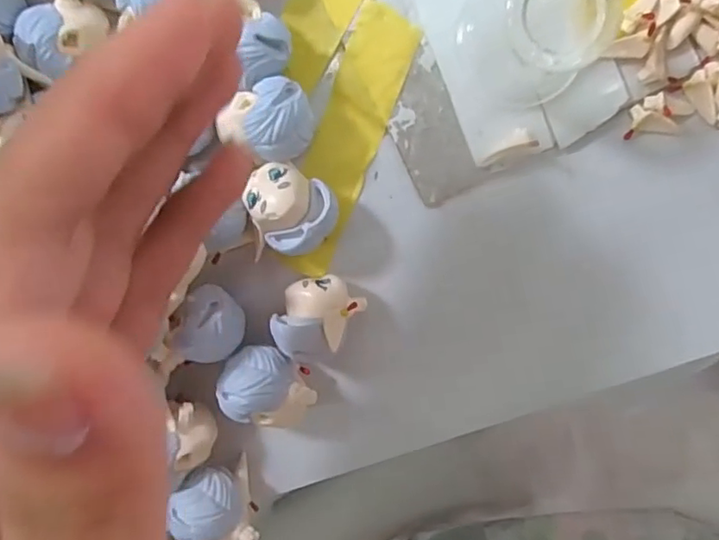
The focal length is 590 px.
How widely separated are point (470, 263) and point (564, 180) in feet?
0.125

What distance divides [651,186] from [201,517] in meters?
0.171

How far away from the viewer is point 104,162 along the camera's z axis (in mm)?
83

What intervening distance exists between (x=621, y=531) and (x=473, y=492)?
6.5 centimetres

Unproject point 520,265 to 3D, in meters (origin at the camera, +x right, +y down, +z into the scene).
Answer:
(0.052, -0.002, 0.194)

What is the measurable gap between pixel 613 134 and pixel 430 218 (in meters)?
0.060

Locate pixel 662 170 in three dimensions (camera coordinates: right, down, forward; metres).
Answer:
(0.092, -0.031, 0.185)

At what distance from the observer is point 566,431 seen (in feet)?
0.989

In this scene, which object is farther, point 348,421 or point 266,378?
point 348,421

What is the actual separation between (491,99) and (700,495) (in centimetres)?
23.6

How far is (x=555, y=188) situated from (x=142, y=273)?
127 mm

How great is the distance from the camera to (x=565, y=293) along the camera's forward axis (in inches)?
7.72

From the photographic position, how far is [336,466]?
0.669 ft

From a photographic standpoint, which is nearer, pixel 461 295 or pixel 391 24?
pixel 391 24

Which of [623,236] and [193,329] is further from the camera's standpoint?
[623,236]

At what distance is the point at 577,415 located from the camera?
30.7 centimetres

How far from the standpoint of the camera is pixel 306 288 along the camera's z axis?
0.174 meters

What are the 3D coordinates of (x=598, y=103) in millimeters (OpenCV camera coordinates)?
(71, -49, 177)

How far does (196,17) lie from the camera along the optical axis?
8.9 centimetres

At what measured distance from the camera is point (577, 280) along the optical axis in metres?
0.194

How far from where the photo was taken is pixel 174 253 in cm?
12.5
